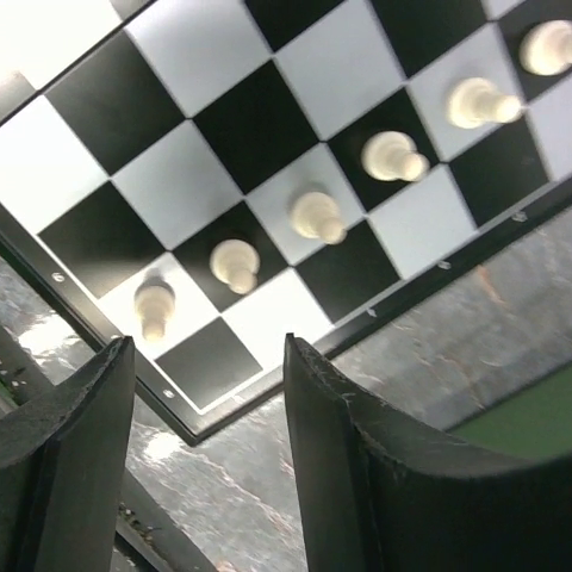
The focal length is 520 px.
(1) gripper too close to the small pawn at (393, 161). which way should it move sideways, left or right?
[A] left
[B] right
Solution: [A]
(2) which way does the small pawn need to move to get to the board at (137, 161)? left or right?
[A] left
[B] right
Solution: [A]
